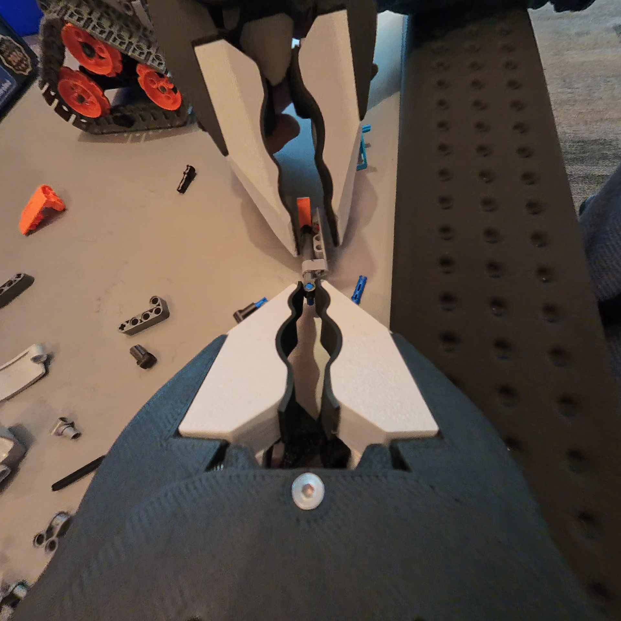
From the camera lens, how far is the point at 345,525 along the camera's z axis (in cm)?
4.5

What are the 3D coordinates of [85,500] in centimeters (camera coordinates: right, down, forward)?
(-4.4, 3.7, 5.1)

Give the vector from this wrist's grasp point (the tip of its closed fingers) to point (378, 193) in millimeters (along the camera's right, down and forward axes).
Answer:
(50, -70, 38)

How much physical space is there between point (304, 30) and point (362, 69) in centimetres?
3.6

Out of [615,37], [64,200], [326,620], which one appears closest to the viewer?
[326,620]

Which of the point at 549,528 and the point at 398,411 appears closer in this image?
the point at 398,411

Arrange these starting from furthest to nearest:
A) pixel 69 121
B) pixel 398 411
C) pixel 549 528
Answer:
pixel 69 121 > pixel 549 528 > pixel 398 411

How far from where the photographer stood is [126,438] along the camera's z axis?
62 millimetres

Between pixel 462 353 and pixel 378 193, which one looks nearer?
pixel 462 353

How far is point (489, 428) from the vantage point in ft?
0.211

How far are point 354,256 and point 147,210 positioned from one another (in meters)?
0.172

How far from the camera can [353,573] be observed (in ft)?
0.131

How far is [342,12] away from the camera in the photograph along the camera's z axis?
11.3 cm

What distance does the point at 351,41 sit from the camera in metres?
0.117

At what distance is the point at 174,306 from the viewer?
0.178 m

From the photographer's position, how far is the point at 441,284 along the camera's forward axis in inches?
5.48

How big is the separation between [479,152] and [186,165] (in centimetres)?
22.4

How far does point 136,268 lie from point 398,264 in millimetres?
186

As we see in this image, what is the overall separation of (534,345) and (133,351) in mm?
219

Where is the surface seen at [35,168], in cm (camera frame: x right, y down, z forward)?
(-26.1, -13.5, 24.8)

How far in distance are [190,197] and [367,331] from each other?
19.2 centimetres

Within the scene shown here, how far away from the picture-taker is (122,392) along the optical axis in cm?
16.1

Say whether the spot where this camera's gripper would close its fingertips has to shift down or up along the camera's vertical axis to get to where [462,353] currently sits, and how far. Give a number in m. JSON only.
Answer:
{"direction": "down", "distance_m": 0.036}

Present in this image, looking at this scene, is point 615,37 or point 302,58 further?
point 615,37

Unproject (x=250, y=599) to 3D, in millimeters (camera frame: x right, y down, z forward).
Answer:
(-9, 42, 38)

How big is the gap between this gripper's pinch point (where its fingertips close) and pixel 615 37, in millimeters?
2305

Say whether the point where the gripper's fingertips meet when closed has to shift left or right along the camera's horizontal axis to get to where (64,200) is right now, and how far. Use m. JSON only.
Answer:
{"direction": "left", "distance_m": 0.214}
